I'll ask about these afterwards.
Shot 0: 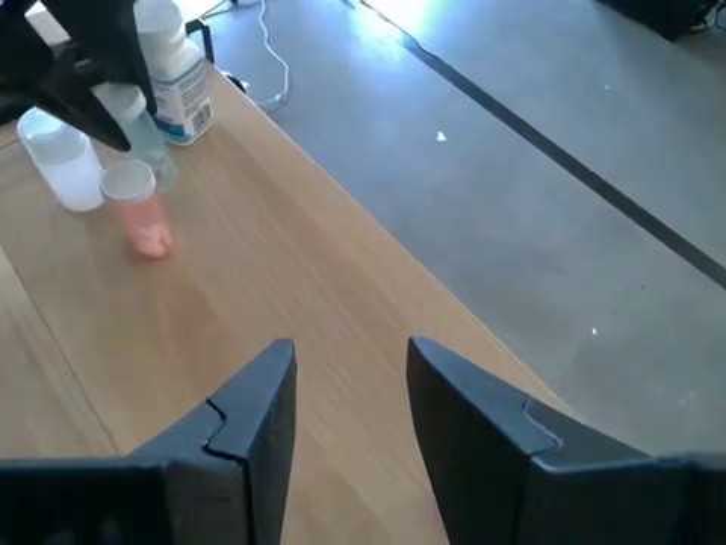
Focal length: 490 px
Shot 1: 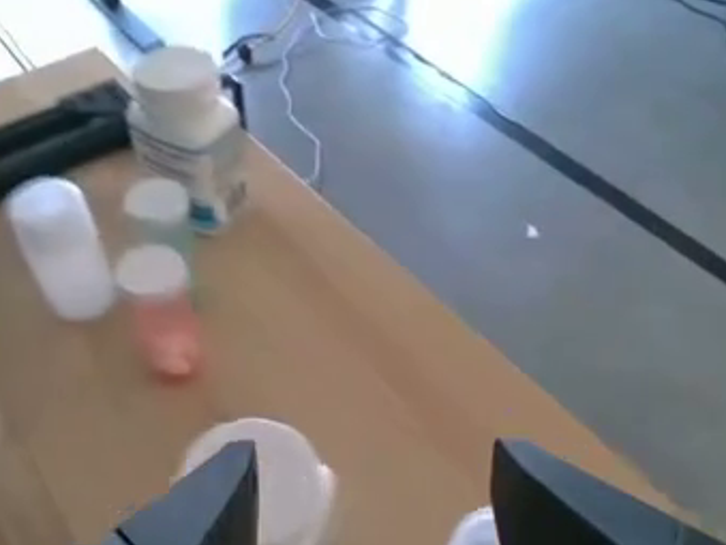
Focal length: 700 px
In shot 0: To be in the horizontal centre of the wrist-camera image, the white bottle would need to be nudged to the right.
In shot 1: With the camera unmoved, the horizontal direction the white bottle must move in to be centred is right.
